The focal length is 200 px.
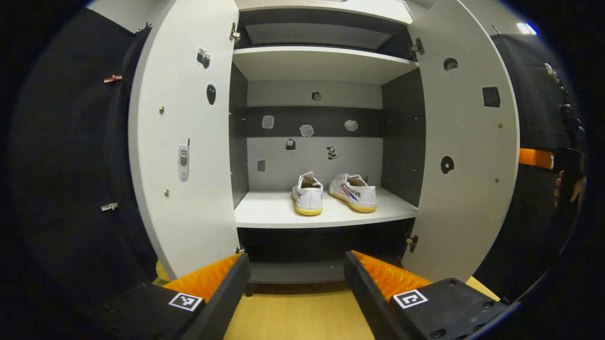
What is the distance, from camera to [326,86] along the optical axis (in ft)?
2.147

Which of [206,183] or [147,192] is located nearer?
[147,192]

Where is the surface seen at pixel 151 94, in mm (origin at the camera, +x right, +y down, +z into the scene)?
(-145, -82, 131)

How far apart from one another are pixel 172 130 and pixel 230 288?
0.190 meters

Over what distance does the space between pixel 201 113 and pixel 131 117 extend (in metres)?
0.136

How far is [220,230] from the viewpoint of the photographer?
0.327 metres

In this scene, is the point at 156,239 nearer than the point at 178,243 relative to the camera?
Yes

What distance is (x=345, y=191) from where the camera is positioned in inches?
21.49

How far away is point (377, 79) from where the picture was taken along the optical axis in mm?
570

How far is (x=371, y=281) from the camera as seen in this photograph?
0.096 metres

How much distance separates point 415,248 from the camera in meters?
0.418

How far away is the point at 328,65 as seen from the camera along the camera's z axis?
0.486 metres

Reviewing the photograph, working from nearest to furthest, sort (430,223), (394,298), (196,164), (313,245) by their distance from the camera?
(394,298) < (196,164) < (430,223) < (313,245)

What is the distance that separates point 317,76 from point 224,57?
37.4 cm

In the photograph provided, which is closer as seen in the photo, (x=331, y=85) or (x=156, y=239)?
(x=156, y=239)

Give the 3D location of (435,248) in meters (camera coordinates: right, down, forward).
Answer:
(0.312, 0.210, 0.340)

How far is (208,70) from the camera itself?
0.805 ft

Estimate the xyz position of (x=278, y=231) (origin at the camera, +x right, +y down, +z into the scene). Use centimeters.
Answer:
(-9.0, 27.0, 71.4)

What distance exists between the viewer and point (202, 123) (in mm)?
254

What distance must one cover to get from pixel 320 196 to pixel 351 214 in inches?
3.73

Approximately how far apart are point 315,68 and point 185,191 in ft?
1.698

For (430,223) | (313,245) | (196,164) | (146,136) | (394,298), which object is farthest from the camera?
(313,245)

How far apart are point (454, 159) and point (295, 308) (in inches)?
23.84
